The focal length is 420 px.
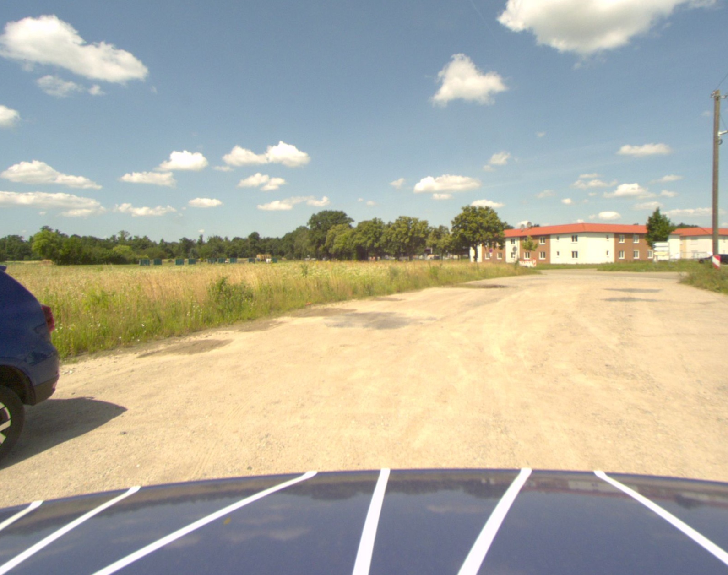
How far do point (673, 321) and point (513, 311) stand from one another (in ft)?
12.8

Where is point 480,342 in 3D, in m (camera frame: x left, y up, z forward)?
(-2.30, -1.05, 8.12)

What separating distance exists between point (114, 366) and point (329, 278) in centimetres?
1081

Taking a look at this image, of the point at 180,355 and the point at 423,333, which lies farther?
the point at 423,333

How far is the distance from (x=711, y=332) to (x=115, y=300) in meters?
12.7

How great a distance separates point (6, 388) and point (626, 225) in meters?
88.7

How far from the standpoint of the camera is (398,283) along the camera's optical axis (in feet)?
64.7

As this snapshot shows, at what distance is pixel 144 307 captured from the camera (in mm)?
8956

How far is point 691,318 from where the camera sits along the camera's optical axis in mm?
9976

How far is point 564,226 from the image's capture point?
243 feet

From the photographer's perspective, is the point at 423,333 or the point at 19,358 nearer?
the point at 19,358

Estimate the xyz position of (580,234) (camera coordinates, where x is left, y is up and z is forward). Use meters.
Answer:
(-37.04, 9.00, 68.45)

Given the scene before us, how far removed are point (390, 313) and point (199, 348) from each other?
5722 mm

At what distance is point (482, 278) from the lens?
28327 millimetres

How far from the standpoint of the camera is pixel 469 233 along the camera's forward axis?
199 feet

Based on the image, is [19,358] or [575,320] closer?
[19,358]

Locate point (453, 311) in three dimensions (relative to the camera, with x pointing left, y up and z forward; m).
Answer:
(-2.81, -0.70, 12.76)

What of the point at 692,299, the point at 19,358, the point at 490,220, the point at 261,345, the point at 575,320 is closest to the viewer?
the point at 19,358

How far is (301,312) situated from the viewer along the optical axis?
506 inches

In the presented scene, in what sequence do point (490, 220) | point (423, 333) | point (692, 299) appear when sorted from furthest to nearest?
point (490, 220), point (692, 299), point (423, 333)

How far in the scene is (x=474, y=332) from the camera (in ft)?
30.0

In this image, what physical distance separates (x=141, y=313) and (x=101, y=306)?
1455 millimetres

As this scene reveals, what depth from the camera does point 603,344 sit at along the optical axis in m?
7.43
